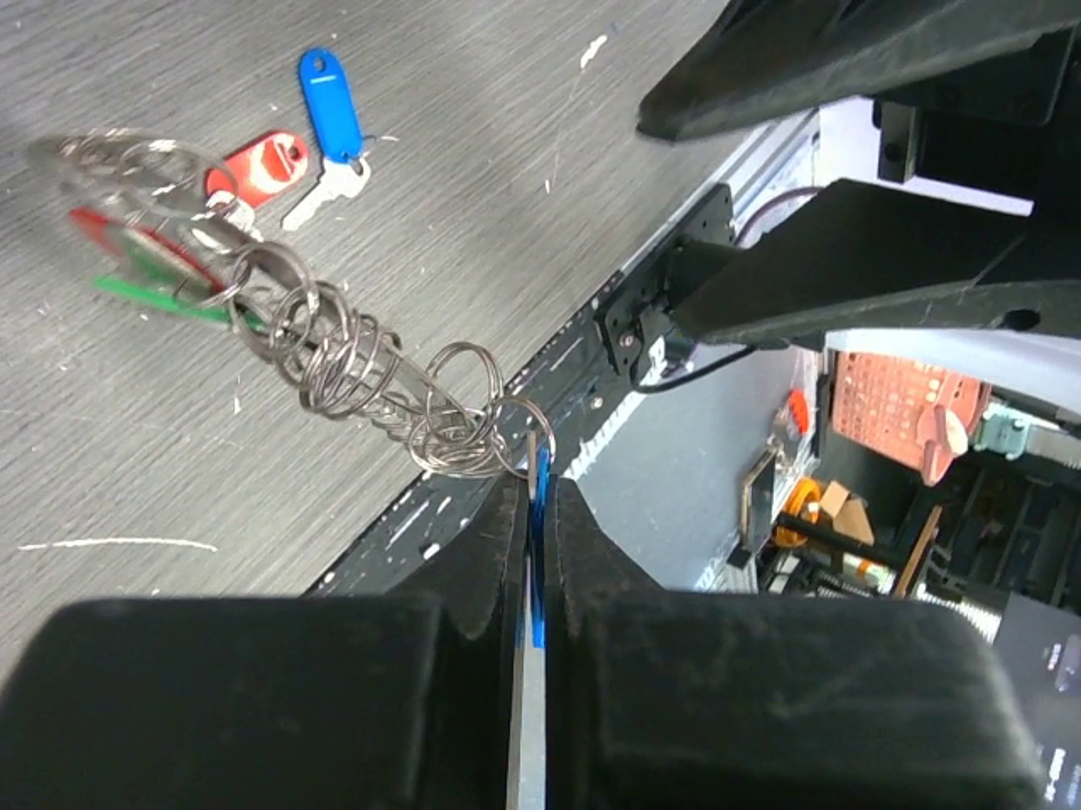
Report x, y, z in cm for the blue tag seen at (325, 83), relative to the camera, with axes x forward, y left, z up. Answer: [29.3, 9.7, 14.5]
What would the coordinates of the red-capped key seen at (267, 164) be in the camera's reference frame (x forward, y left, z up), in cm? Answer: [28.5, 11.9, 10.6]
